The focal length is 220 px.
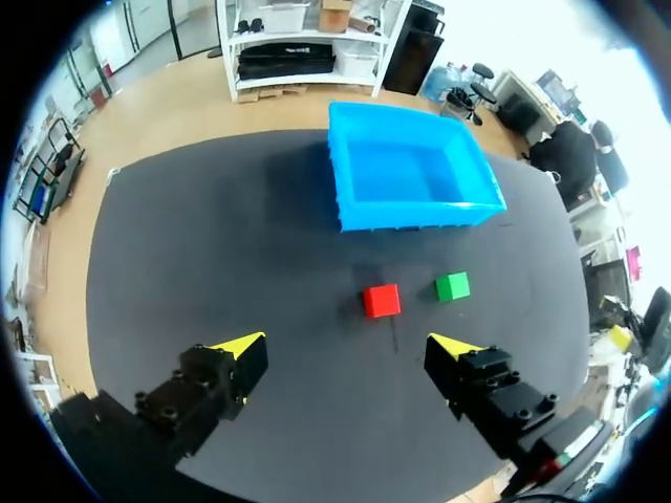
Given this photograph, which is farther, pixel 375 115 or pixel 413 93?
pixel 413 93

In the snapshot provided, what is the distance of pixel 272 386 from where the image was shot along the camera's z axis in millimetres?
200

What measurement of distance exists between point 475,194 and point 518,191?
21.1 cm

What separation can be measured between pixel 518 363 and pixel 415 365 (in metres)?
0.212

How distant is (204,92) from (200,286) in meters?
2.032

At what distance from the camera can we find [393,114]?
0.260 m

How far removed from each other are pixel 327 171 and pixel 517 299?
1.200 feet

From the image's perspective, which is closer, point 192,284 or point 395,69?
point 192,284

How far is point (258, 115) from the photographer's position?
1185mm

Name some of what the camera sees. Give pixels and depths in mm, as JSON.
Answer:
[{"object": "box", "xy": [409, 178], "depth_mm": 300}, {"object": "red cube", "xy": [380, 300], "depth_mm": 219}]

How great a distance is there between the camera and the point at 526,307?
0.929 ft

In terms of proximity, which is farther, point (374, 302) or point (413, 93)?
point (413, 93)

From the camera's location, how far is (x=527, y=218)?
1.137ft

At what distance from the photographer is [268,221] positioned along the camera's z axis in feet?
0.833

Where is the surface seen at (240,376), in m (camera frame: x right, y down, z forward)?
(-0.042, 0.048, 0.072)

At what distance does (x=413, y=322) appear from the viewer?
24.5 cm

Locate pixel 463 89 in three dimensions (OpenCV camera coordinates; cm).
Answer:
(106.0, -149.6, 133.6)

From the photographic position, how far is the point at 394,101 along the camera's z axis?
4.750 feet
